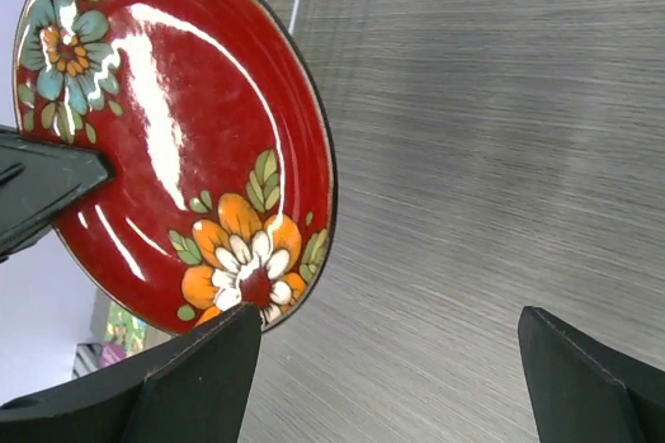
(1) Say whether the arm needs to shift left or right to align with the dark red flowered plate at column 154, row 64.
Solution: left
(2) Say the depth of the dark red flowered plate.
Solution: 0.188 m
